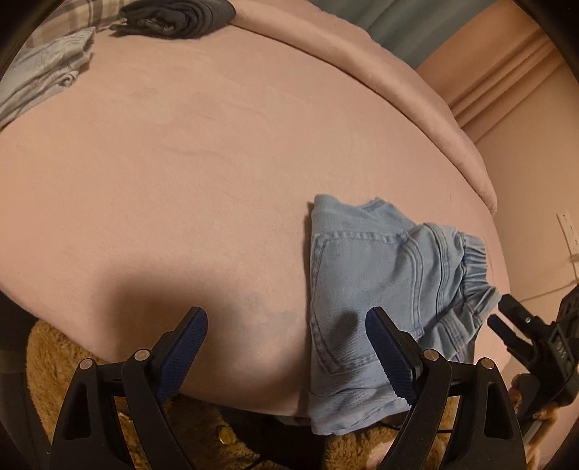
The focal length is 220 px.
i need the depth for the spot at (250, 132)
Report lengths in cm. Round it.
21 cm.

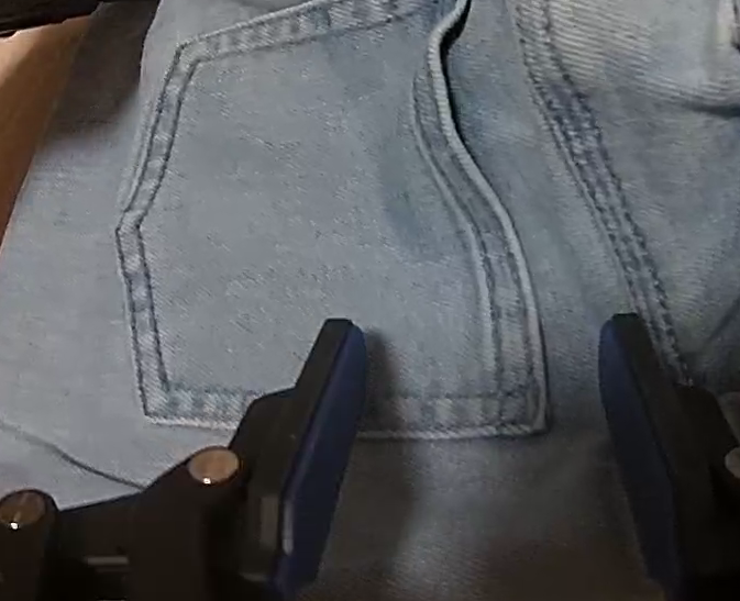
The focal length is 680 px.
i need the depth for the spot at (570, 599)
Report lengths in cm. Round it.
11 cm.

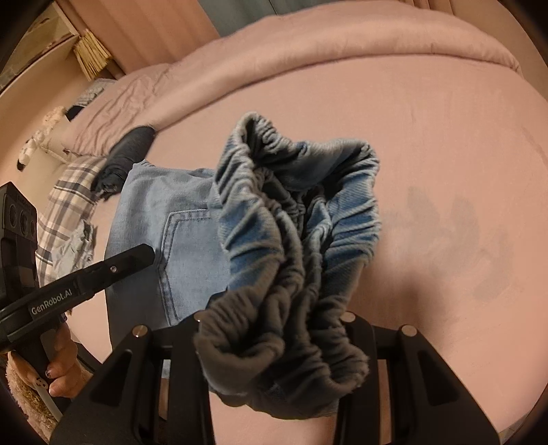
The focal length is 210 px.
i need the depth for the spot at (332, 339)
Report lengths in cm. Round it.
7 cm.

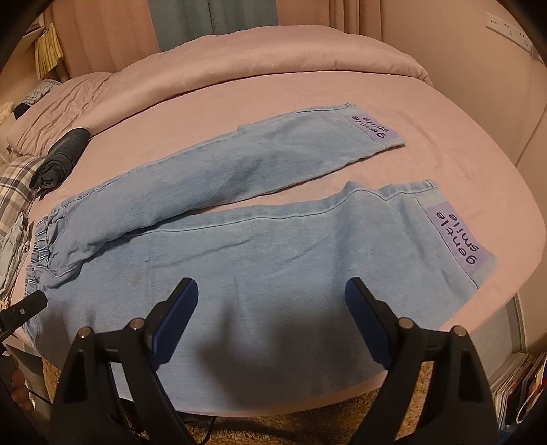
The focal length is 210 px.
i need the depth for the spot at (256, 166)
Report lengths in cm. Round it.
20 cm.

